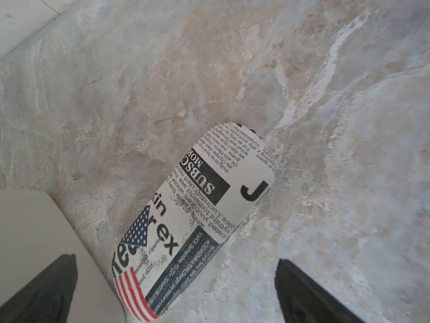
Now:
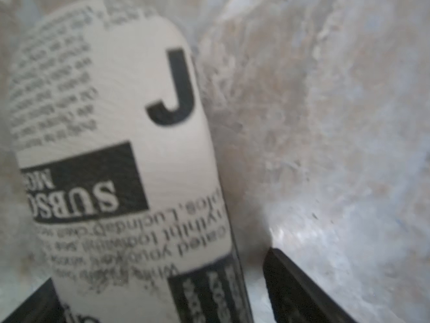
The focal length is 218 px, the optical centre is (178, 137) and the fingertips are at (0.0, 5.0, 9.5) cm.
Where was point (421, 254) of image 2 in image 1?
[429, 288]
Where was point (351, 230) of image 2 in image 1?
[366, 256]
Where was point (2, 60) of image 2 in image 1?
[175, 138]
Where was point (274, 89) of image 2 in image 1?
[306, 161]
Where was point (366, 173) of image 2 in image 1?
[372, 218]
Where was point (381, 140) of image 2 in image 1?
[379, 197]
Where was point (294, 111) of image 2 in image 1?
[318, 174]
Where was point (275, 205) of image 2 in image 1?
[309, 229]
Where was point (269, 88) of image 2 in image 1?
[303, 161]
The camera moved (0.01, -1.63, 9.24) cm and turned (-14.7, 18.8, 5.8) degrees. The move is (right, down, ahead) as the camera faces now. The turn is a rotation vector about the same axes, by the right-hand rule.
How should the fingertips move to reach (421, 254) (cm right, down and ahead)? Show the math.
In image 1: (429, 288)
Lens distortion: small
Without the rotation = (429, 288) rotated by (14.7, -18.8, -5.8) degrees = (297, 178)
Parallax in x = 297 - 421 = -124 px
Pixels from centre = 297 - 178 = 119 px
Depth = (focal length * move right - pixels from centre * move ahead) / parallax = (218 * 0.01 - 119 * 9.24) / (-124) = (2.18 - 1099.56) / (-124) = -1097.38 / (-124) = 8.8 cm
Right of the camera ≈ 9.8 cm
Down from the camera ≈ 4.4 cm
From the fingertips = (right, down, depth) - fingertips = (9.8, 4.4, 8.8) - (0.0, 5.0, 9.5) = (9.8, -0.6, -0.7) cm
Between the fingers? no
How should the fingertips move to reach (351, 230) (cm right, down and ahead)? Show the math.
In image 1: (366, 256)
Lens distortion: small
Without the rotation = (366, 256) rotated by (14.7, -18.8, -5.8) degrees = (262, 165)
Parallax in x = 262 - 351 = -89 px
Pixels from centre = 262 - 178 = 84 px
Depth = (focal length * move right - pixels from centre * move ahead) / parallax = (218 * 0.01 - 84 * 9.24) / (-89) = (2.18 - 776.16) / (-89) = -773.98 / (-89) = 8.7 cm
Right of the camera ≈ 6.9 cm
Down from the camera ≈ 3.5 cm
From the fingertips = (right, down, depth) - fingertips = (6.9, 3.5, 8.7) - (0.0, 5.0, 9.5) = (6.9, -1.5, -0.8) cm
Between the fingers? no
